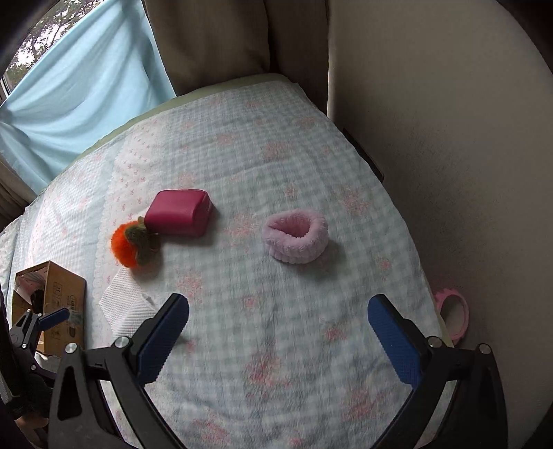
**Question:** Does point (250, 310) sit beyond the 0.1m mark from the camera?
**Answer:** yes

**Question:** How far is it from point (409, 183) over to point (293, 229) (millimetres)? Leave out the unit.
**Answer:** 359

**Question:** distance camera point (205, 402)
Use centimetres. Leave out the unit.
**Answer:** 18.9

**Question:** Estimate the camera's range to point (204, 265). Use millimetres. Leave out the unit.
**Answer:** 277

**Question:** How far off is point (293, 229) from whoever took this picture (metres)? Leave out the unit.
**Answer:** 0.245

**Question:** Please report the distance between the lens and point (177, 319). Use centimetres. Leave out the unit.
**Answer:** 9.6

